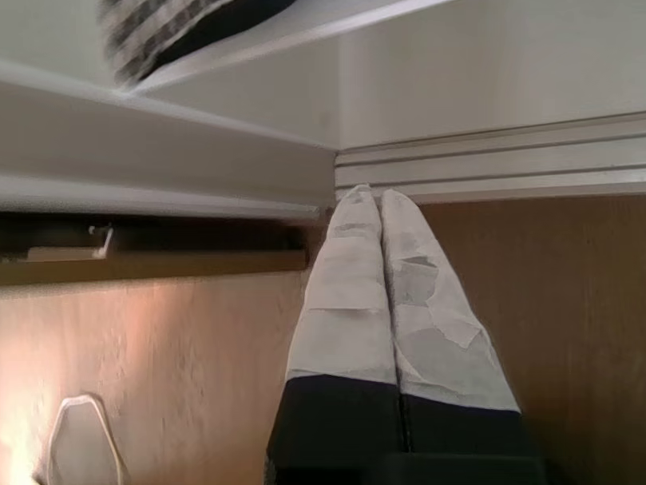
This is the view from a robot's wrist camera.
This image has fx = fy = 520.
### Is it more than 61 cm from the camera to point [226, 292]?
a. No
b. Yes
b

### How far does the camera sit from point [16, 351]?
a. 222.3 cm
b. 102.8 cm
a

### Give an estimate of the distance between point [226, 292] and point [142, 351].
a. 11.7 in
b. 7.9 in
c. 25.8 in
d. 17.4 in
d

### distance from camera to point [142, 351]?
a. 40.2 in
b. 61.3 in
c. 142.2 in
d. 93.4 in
b

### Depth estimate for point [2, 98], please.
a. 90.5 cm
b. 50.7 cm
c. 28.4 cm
b

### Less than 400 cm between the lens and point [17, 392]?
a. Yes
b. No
a

